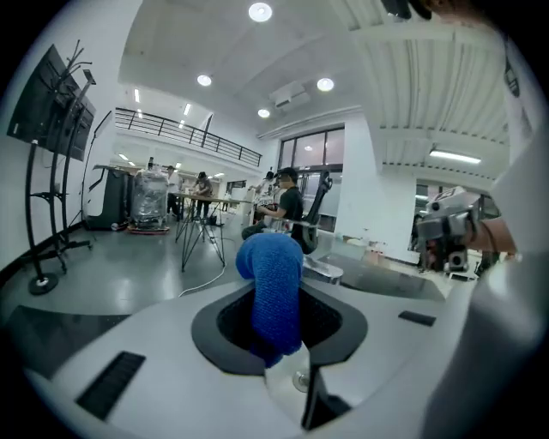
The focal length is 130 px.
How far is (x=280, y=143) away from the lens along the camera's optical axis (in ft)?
20.944

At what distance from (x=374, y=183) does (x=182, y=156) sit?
23.383ft

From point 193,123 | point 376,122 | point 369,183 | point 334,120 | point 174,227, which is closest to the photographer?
point 376,122

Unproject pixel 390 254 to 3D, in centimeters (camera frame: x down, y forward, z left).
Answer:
(112.0, 304.7, -347.3)

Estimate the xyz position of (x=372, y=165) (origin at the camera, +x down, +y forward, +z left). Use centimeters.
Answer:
(-167.8, 344.6, -316.2)

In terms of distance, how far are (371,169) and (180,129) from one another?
7.293 metres

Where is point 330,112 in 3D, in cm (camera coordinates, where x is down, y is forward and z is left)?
(-395.7, 391.4, -212.2)

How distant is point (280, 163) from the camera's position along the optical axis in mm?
6576

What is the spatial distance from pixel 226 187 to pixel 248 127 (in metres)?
3.562

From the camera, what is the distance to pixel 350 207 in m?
3.986

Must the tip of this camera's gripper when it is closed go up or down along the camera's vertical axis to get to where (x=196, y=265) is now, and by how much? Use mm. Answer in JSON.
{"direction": "down", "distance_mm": 483}

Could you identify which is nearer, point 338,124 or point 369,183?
point 369,183

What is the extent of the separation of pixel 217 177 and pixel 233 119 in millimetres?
3158

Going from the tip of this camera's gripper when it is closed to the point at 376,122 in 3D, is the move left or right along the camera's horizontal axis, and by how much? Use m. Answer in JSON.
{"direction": "right", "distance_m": 1.614}

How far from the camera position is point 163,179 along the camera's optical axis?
67.93 inches

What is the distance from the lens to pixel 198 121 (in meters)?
5.218

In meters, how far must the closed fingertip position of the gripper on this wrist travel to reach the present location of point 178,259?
1.670

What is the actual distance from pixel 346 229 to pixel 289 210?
3610 mm

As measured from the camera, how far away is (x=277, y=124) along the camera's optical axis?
18.872 ft

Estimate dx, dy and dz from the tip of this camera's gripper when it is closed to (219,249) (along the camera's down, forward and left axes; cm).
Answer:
(43.8, 175.1, 85.2)

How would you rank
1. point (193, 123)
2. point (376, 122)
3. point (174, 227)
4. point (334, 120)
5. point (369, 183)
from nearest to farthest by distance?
point (376, 122) → point (174, 227) → point (369, 183) → point (334, 120) → point (193, 123)

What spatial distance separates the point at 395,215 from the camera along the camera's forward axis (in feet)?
9.981

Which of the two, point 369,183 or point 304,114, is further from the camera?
point 304,114

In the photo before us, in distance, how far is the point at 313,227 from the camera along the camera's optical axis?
1.303 meters

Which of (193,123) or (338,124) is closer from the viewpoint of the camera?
(338,124)

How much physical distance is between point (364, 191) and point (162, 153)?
7.543 meters

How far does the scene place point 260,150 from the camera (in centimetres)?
698.7
